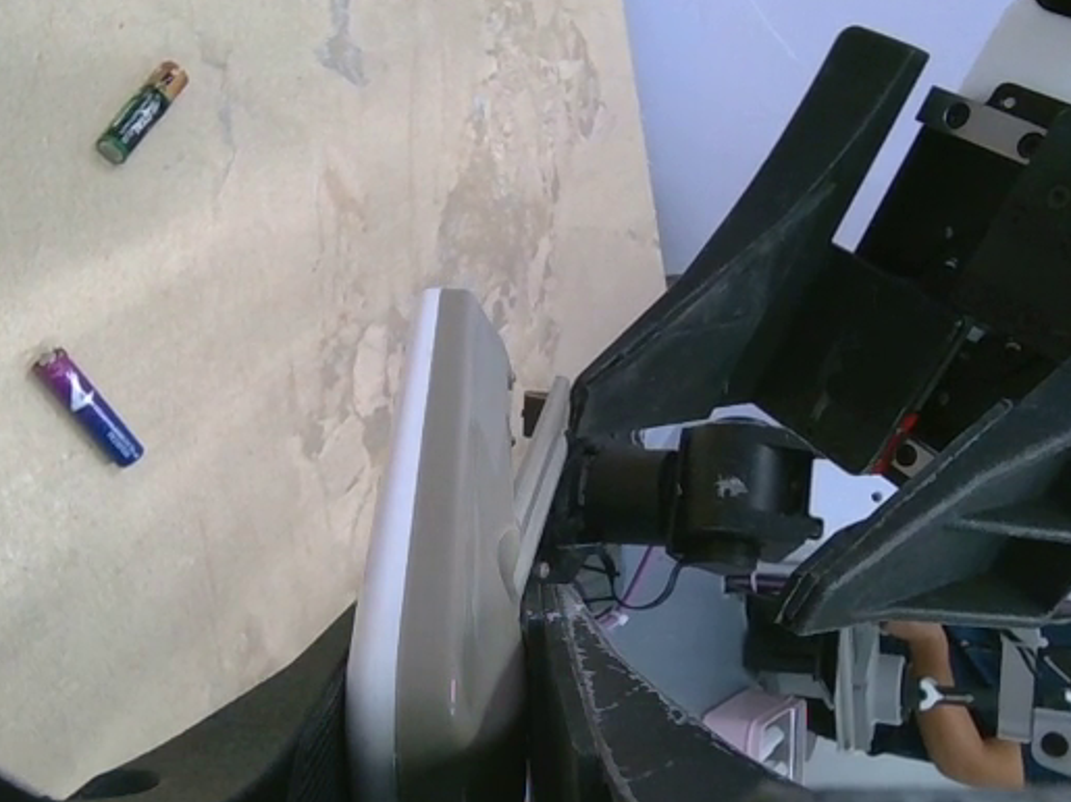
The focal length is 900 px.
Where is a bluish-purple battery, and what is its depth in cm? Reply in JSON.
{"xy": [55, 368], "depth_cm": 26.9}
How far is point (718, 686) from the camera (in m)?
0.897
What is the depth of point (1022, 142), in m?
0.206
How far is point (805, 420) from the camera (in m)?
0.243
